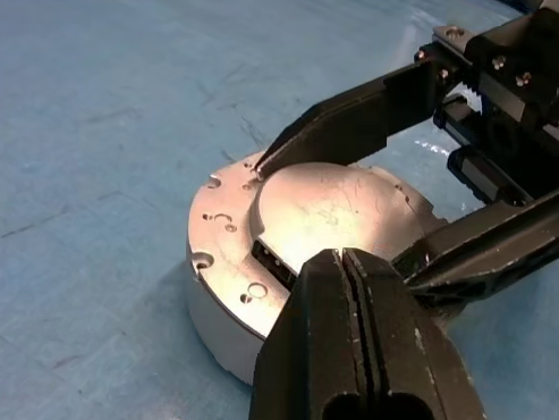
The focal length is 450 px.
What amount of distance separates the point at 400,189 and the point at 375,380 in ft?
0.313

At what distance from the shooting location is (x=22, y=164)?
7.36 inches

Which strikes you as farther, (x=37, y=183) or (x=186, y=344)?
(x=37, y=183)

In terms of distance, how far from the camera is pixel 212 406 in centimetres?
12.6

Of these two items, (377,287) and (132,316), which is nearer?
(377,287)

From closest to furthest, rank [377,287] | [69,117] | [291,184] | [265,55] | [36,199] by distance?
1. [377,287]
2. [291,184]
3. [36,199]
4. [69,117]
5. [265,55]

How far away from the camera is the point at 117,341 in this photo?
136 millimetres

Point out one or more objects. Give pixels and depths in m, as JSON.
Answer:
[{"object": "round silver-grey metal disc", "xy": [313, 237], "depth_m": 0.124}]

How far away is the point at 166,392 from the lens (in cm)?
12.7

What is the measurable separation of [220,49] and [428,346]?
0.302 metres

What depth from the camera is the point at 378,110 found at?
0.495ft

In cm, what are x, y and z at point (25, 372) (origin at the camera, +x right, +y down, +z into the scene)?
(-7.0, 4.5, 12.2)

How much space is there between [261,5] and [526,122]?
0.357 meters

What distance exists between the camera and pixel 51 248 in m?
0.157

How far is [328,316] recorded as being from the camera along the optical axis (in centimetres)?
7.0

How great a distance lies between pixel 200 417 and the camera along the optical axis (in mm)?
123

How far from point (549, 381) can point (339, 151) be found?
12.2 centimetres

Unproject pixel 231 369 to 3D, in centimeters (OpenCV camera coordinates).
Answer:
(-1.4, 4.7, 13.0)
